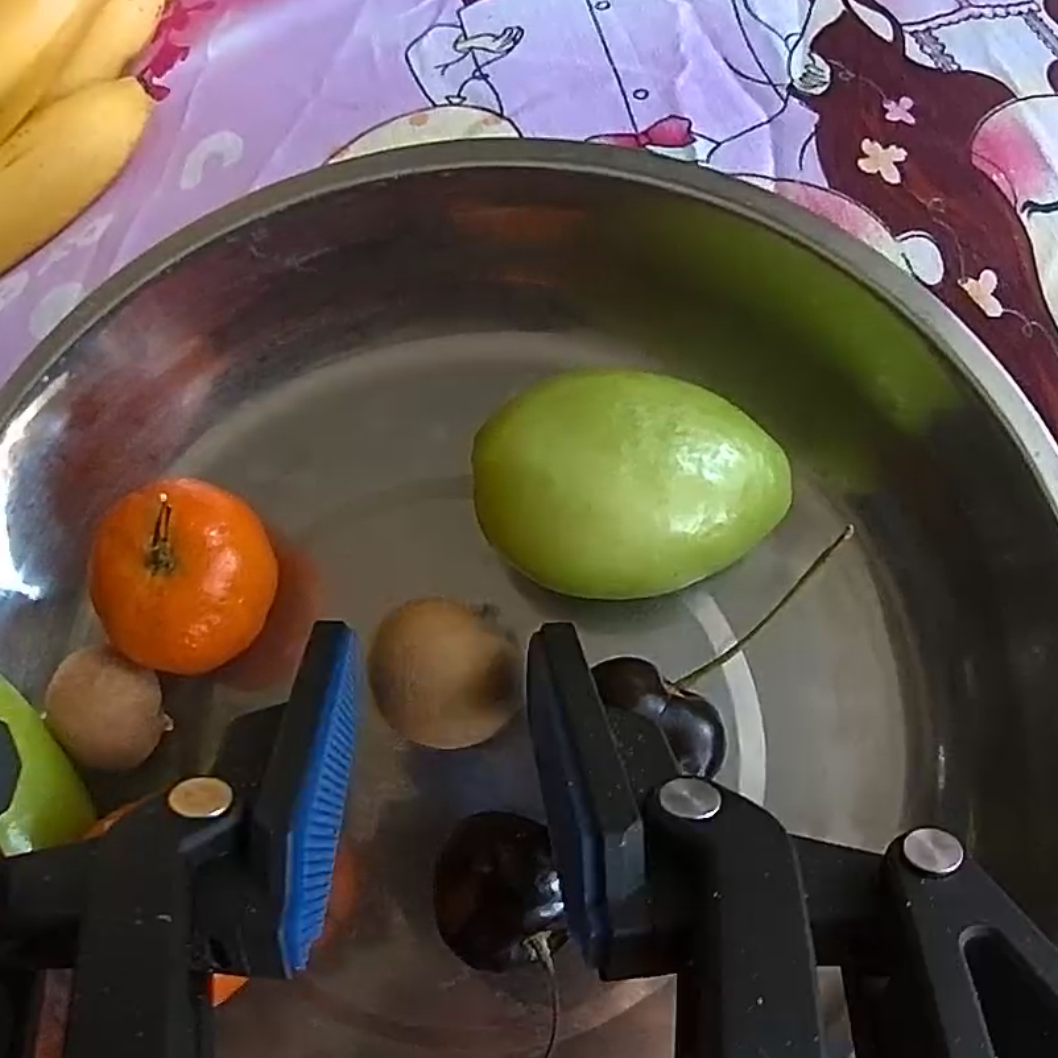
(1) Would a line sliding down from the top of the photo reach the small brown fruit seen at x=106, y=719 before the larger green fruit seen at x=612, y=480?
Solution: No
(2) Compared with the right side of the image, does the left side show less or more of the small brown fruit seen at x=106, y=719?
Solution: More
(3) Loading items starting from the right side of the image, is the small brown fruit seen at x=106, y=719 loaded after or before the larger green fruit seen at x=612, y=480?
Solution: After
(4) If the goal is to get the steel bowl seen at x=319, y=343 nearer the photo's vertical midline, should I tap its left or right side?
Solution: Left
